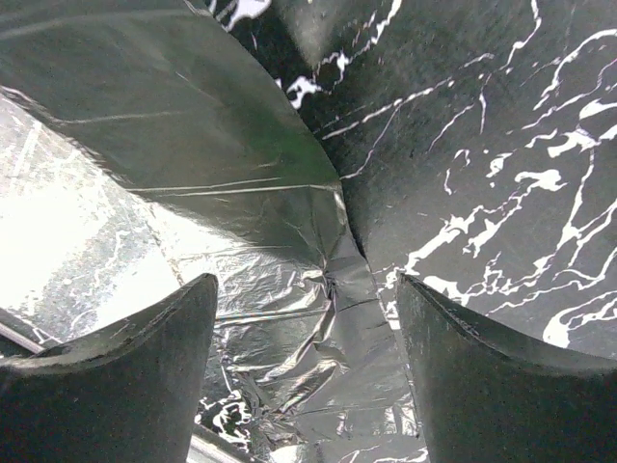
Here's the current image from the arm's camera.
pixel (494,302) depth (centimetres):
21.8
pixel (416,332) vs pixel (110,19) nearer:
pixel (416,332)
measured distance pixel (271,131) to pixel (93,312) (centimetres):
17.2
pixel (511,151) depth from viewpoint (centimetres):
17.9
